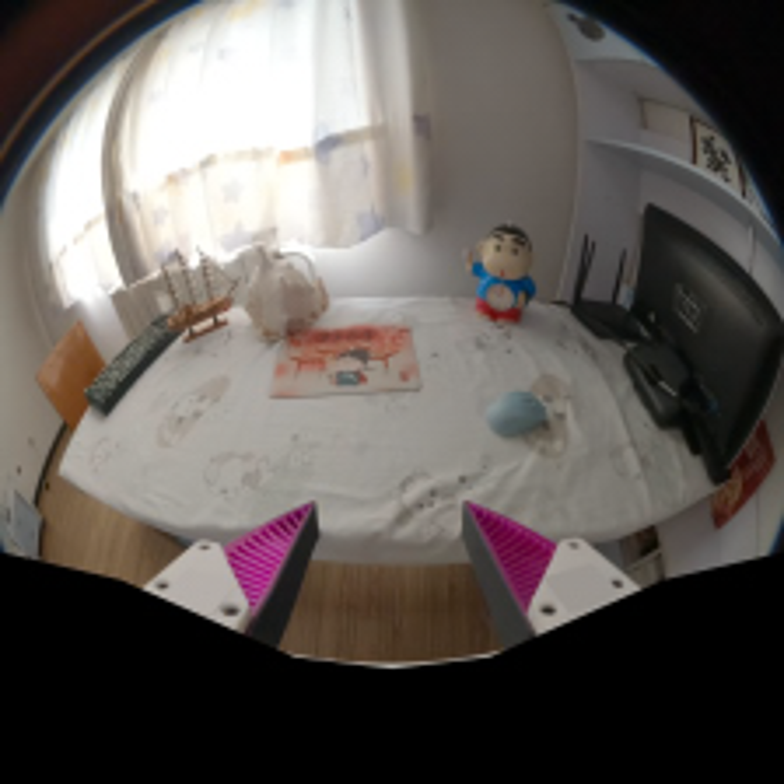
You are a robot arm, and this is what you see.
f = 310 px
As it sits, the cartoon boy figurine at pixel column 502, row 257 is 203 mm tall.
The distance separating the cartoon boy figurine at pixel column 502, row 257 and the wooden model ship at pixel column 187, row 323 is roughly 714 mm.
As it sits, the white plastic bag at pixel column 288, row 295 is 156 mm tall.
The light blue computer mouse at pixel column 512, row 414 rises 39 mm from the table.
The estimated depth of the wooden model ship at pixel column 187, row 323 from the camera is 594 mm.
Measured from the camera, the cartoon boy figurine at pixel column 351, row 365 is 555 mm away.
